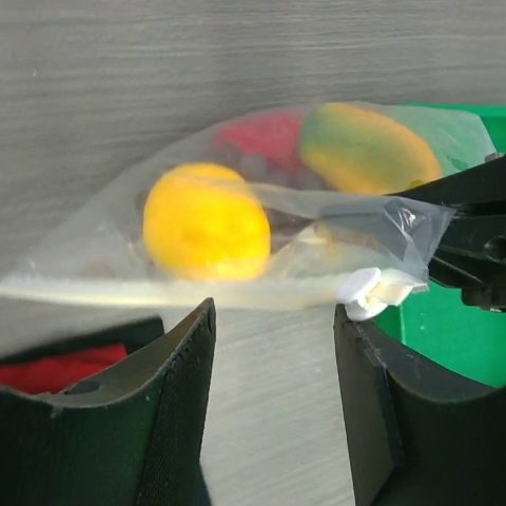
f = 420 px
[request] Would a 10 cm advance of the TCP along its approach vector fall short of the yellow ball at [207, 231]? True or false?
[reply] false
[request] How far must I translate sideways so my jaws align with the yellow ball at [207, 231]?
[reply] 3.9 cm to the left
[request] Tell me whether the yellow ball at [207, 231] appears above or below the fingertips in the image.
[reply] above
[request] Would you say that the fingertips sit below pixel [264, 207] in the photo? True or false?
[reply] true
